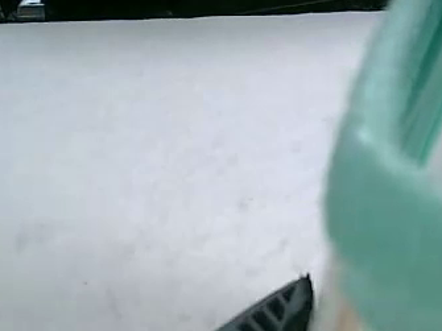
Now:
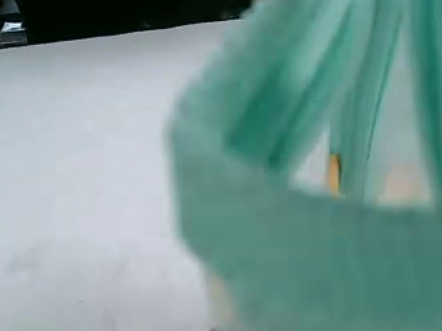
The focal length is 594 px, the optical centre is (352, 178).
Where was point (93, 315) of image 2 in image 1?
[96, 299]
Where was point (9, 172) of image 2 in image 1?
[22, 147]
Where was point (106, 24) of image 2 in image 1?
[124, 7]
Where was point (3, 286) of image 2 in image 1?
[7, 262]
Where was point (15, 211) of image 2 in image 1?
[24, 187]
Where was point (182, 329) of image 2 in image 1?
[185, 320]
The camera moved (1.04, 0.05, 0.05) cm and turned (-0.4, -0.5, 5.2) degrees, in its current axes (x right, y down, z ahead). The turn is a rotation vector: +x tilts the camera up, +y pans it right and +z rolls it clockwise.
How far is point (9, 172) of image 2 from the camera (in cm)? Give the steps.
Match in image 1: (22, 147)
Lens distortion: small
With the camera's turn undone = (22, 147) rotated by (0.4, 0.5, -5.2) degrees = (27, 173)
Shift in x = 27 − 9 = 18 px
Pixels from centre = 27 − 352 = -325 px
Depth = (focal length × move right − pixels from centre × move ahead) ÷ shift = (594 × 1.04 − (-325) × 0.05) ÷ 18 = (617.76 − (-16.25)) ÷ 18 = 634.01 ÷ 18 = 35.2 cm
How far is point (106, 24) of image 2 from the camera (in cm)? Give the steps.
Match in image 1: (124, 7)
Lens distortion: small
With the camera's turn undone = (124, 7) rotated by (0.4, 0.5, -5.2) degrees = (115, 24)
Shift in x = 115 − 106 = 9 px, too small to triangulate
Depth ≈ 67.6 cm
